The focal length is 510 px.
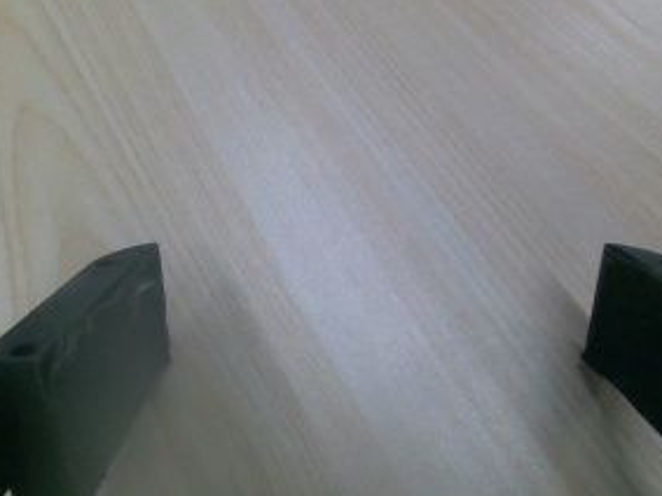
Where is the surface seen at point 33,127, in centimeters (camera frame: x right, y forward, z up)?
(-7.6, 12.8, 3.1)

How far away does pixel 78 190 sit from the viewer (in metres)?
0.119

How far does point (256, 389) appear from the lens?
9.7 cm

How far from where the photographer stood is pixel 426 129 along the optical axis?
12.6cm

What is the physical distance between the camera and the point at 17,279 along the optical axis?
0.108 m

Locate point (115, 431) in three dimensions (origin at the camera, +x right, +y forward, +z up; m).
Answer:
(-0.032, 0.075, -0.027)

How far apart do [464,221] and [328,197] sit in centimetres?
3.1

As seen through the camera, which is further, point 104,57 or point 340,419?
point 104,57

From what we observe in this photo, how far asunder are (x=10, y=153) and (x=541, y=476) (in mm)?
137

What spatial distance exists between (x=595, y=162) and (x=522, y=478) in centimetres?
7.5

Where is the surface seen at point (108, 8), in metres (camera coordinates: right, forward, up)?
(-0.066, 0.150, 0.072)

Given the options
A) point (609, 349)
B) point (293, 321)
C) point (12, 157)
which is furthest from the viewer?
point (12, 157)

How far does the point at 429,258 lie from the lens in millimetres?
110

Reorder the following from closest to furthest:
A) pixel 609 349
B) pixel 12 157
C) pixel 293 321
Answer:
pixel 609 349 < pixel 293 321 < pixel 12 157

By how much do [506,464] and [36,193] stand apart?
4.58 inches

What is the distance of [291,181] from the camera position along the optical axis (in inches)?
4.70

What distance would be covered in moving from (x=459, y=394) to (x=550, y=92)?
8.4 cm

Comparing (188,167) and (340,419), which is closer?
(340,419)

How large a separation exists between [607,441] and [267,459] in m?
0.061

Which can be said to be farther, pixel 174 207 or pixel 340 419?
pixel 174 207

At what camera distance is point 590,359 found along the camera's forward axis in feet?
0.319

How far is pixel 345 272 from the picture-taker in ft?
0.355

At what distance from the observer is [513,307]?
0.342 ft
